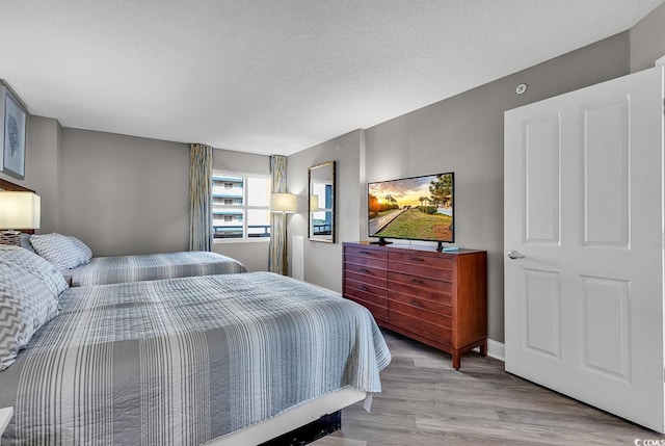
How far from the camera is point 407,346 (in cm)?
304

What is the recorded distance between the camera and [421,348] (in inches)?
118

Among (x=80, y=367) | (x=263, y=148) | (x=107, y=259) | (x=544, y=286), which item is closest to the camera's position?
(x=80, y=367)

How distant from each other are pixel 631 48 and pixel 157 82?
3700mm

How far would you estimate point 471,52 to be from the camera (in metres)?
2.33

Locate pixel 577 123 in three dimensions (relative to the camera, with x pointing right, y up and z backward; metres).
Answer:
(1.65, 0.67, -2.08)

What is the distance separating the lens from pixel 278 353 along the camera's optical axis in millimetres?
1512

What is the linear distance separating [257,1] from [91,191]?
13.2 feet

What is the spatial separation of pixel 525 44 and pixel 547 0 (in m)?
0.46

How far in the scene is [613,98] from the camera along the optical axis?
193 cm

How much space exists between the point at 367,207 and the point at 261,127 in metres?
1.80

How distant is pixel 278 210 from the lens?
5398 millimetres

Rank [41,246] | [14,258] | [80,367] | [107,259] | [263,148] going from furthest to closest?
[263,148]
[107,259]
[41,246]
[14,258]
[80,367]

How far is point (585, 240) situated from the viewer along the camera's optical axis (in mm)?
2049

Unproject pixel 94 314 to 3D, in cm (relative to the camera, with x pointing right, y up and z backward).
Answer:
(-130, -50, -167)

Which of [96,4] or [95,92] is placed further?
[95,92]

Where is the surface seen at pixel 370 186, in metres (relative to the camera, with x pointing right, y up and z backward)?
(0.47, 0.45, -3.85)

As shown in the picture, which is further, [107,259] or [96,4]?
[107,259]

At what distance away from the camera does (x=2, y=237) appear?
250cm

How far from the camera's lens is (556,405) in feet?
6.73

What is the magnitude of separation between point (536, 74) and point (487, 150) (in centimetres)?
68

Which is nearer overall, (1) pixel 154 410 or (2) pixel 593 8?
(1) pixel 154 410

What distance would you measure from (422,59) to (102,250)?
4.82m
